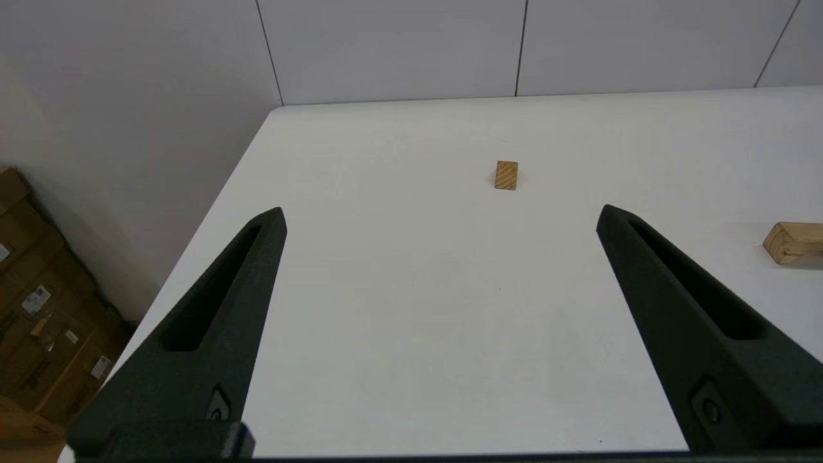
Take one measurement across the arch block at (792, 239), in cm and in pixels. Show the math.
Real size ≈ 4.0 cm
Endpoints: (792, 222), (792, 264)
Size in pixels = 264 - 222 = 42 px
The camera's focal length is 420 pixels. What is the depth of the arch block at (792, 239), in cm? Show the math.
Depth = focal length · real size / size in pixels = 420 · 4.0 / 42 = 40.0 cm
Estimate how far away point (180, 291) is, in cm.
38.7
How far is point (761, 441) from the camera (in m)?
0.065
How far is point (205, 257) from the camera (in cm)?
42.6
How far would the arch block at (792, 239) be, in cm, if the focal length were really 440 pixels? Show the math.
Depth = focal length · real size / size in pixels = 440 · 4.0 / 42 = 41.9 cm
